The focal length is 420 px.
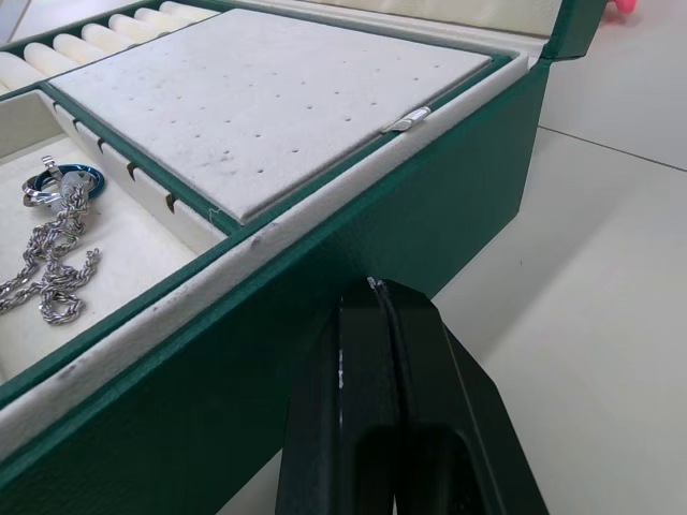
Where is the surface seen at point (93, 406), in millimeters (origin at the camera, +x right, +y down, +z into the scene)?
(-38, 22, 63)

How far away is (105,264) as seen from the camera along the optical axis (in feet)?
0.46

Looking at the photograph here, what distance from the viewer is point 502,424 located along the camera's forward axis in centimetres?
6.0

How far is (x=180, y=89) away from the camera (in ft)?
0.46

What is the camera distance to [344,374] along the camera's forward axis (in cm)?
6.3

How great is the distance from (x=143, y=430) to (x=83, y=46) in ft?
0.67

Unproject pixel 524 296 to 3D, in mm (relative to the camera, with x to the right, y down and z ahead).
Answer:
(60, 12, 137)

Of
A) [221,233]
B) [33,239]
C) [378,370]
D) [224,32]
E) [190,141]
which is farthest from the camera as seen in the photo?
[224,32]

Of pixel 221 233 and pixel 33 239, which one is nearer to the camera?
pixel 221 233

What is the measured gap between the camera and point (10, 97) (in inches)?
7.14

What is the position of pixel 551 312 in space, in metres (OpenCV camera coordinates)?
(0.067, 0.017, 0.131)

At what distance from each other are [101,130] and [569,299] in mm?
159

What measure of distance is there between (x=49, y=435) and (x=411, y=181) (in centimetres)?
8.1

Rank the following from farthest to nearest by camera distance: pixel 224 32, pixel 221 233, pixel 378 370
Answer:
pixel 224 32
pixel 221 233
pixel 378 370

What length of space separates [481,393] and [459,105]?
0.07 meters

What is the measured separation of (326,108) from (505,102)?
0.05m

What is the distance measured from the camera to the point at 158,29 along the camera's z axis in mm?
198

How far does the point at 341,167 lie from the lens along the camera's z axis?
0.293 feet

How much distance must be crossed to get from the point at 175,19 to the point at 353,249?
0.601 ft

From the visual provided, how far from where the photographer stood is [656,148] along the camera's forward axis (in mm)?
181

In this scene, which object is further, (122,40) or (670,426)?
(122,40)

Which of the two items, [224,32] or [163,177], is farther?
[224,32]

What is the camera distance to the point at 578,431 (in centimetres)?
10.6
